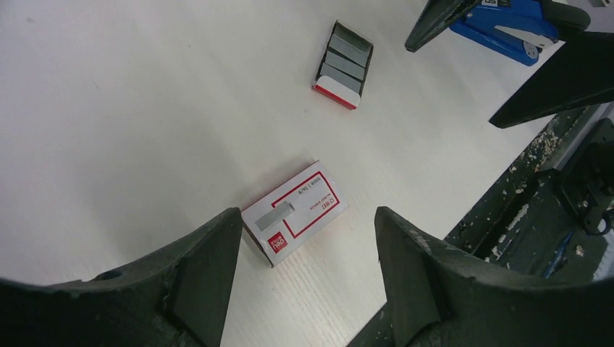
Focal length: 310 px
gripper opening for the red-and-white box @ column 299, row 207	0.038 m
the red-and-white box @ column 299, row 207 z distance from camera	0.202 m
